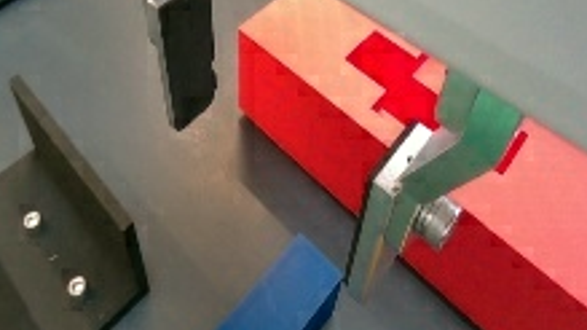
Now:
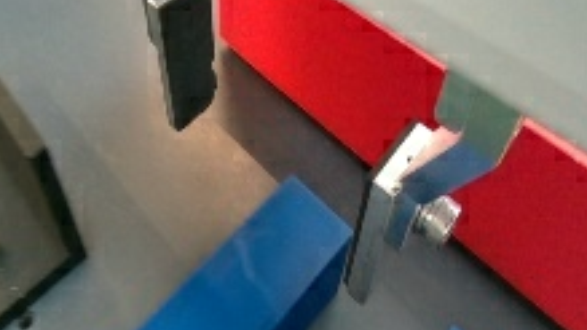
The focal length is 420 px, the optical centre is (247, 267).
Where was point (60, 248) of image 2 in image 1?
[132, 285]
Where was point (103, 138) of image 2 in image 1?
[153, 195]
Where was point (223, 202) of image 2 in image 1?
[247, 246]
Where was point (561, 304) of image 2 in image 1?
[489, 321]
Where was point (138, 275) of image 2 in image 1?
[187, 303]
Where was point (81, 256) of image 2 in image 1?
[146, 290]
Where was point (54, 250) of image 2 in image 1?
[128, 287]
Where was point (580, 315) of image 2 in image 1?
[500, 329]
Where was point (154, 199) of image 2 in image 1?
[195, 245]
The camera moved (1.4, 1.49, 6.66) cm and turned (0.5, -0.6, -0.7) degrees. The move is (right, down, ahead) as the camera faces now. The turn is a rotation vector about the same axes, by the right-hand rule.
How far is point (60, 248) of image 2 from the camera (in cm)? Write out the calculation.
Same point in image 1: (132, 285)
Lens distortion: small
With the camera's turn undone = (132, 285) rotated by (-0.5, 0.6, 0.7) degrees = (136, 287)
Parallax in x = 136 - 60 = 76 px
Pixels from centre = 136 - 247 = -111 px
Depth = (focal length * move right - pixels from centre * move ahead) / parallax = (420 * 1.4 - (-111) * 6.66) / 76 = (588 - (-739.26)) / 76 = 1327.26 / 76 = 17.5 cm
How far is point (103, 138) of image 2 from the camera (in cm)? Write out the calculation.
Same point in image 1: (153, 195)
Lens distortion: small, but non-square pixels can throw off triangulation
Depth by eye: about 21.2 cm
